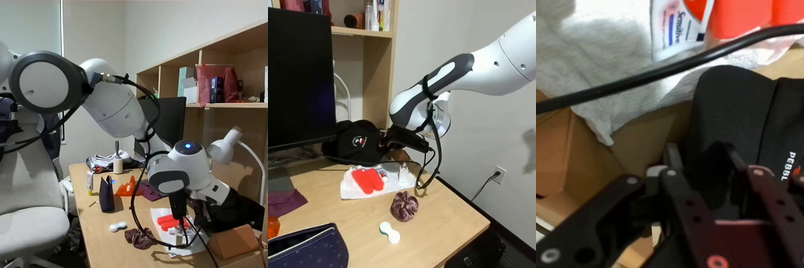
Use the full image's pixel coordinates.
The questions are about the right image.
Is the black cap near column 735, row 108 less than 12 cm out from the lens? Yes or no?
No

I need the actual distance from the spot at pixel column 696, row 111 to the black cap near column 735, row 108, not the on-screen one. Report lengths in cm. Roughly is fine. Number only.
3

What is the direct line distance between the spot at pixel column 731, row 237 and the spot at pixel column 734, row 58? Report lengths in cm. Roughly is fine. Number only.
16

